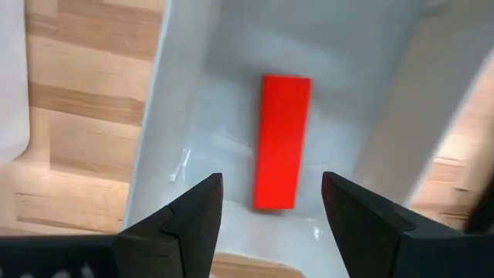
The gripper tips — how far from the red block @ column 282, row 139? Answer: 60mm.
